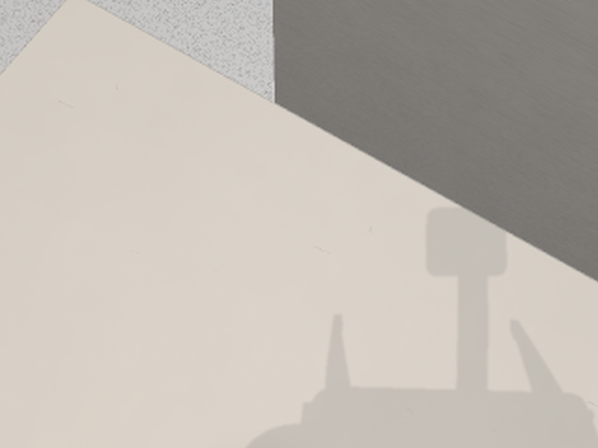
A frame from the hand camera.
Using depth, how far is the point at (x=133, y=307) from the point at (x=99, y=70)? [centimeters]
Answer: 16.5
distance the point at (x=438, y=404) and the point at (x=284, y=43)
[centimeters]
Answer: 64.6
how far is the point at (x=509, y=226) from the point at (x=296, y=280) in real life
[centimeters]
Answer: 66.5
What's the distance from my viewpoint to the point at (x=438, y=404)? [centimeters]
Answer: 42.6
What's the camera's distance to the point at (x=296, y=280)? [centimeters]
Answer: 45.1
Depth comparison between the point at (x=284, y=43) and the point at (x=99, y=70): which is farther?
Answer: point at (x=284, y=43)
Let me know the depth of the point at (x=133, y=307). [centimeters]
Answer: 44.4
